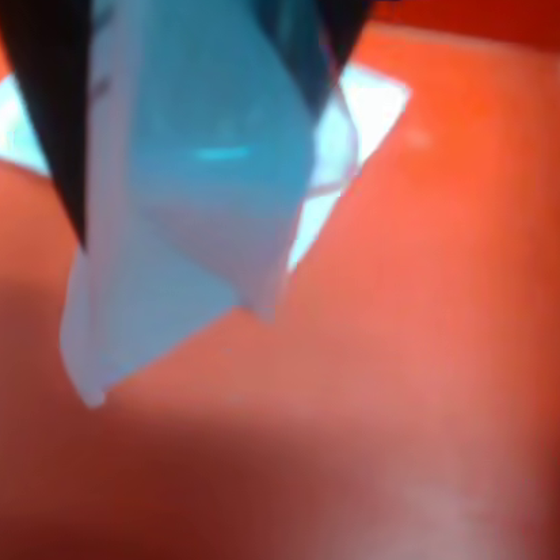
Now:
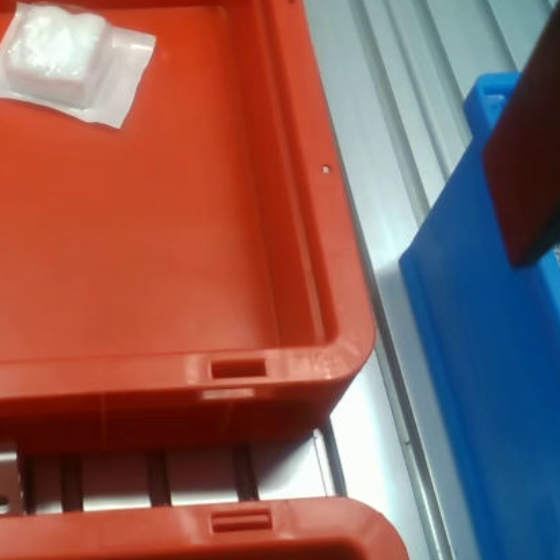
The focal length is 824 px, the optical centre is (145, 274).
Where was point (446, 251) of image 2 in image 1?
out of view
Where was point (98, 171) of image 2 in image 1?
[185, 399]
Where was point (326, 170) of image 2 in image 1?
out of view
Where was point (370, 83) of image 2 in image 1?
out of view
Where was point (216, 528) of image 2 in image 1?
out of view
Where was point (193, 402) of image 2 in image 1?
out of view
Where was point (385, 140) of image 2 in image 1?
out of view
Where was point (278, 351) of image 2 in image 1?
out of view
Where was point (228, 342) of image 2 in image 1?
out of view
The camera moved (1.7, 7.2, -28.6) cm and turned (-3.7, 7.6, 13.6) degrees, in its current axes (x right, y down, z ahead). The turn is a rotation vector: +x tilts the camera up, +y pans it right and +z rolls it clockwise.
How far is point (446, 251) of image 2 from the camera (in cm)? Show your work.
Same point in image 1: out of view, so can't triangulate
Estimated depth ≈ 38.3 cm
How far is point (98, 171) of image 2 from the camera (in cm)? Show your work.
Same point in image 1: (185, 399)
Lens distortion: small
Corrected for the turn = (185, 399) rotated by (3.7, -7.6, -13.6) degrees = (98, 346)
Disparity in y = 346 - 171 = 175 px
Pixels from centre = 346 - 274 = 72 px
Depth = (focal length × move down - pixels from centre × move ahead) / disparity = (824 × 7.2 - 72 × (-28.6)) / 175 = (5932.8 - (-2059.2)) / 175 = 7992 / 175 = 45.7 cm
